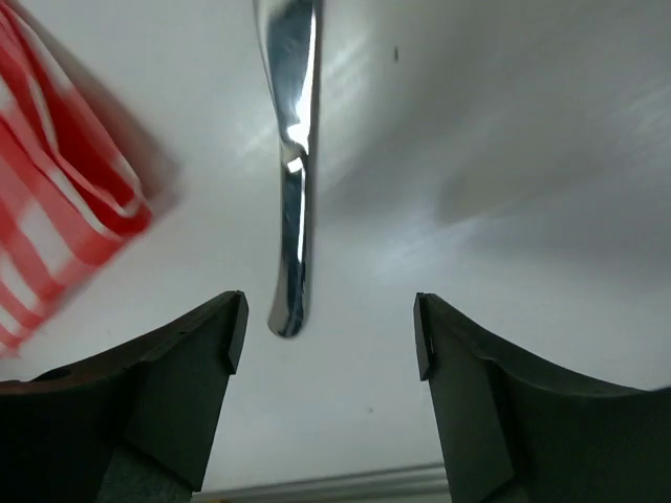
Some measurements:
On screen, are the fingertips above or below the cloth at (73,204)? The fingertips appear below the cloth at (73,204) in the image.
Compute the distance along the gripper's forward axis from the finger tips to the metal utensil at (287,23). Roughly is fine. Roughly 6 centimeters ahead of the tips.
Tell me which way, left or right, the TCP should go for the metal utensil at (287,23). Left.
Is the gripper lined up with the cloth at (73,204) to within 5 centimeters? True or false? False.
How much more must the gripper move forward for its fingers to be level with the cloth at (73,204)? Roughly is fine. I'd say 4 centimeters.
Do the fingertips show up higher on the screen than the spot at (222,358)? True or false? True.
